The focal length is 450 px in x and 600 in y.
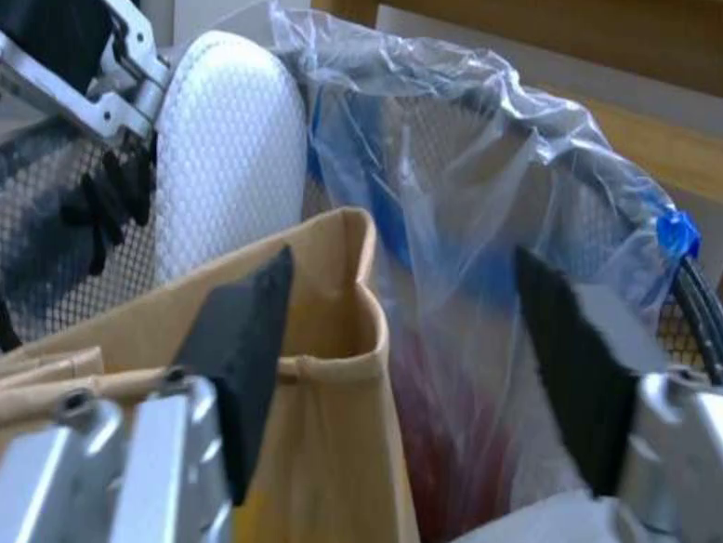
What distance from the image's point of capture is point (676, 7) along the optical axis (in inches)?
43.50

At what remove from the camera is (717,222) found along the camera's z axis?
134.6cm

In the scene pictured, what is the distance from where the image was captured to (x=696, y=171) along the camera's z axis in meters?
0.998

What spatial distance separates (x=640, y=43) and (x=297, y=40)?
4.567 ft

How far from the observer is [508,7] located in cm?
138.5

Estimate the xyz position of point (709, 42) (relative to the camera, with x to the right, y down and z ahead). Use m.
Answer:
(0.902, -0.445, 1.145)

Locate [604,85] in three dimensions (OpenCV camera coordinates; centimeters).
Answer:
(78.8, -45.2, 144.0)

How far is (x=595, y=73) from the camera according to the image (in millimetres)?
1453

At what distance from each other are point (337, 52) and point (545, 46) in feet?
4.729

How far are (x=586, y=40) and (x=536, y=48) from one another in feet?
0.544

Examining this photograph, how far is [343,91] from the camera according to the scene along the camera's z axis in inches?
7.82

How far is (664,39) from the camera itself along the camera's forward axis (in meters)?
1.211

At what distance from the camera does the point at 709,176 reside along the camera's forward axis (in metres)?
0.985

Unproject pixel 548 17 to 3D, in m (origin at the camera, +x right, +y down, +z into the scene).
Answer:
(0.563, -0.571, 1.341)

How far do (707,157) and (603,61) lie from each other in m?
0.472

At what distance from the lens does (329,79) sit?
0.651 ft
